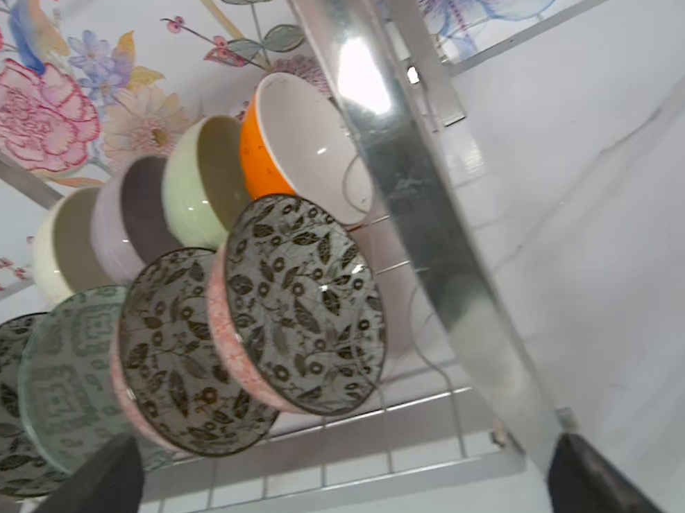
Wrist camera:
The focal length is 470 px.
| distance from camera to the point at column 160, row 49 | 468 millimeters |
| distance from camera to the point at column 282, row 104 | 332 millimeters |
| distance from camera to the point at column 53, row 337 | 302 millimeters |
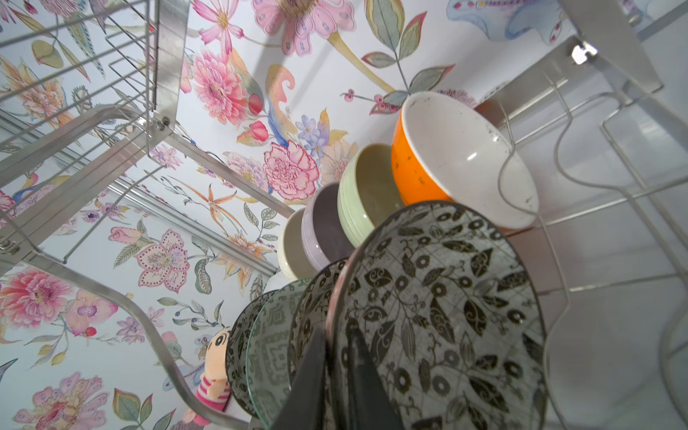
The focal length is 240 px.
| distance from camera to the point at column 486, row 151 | 206 millimeters |
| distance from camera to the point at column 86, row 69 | 472 millimeters |
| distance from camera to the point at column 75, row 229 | 641 millimeters |
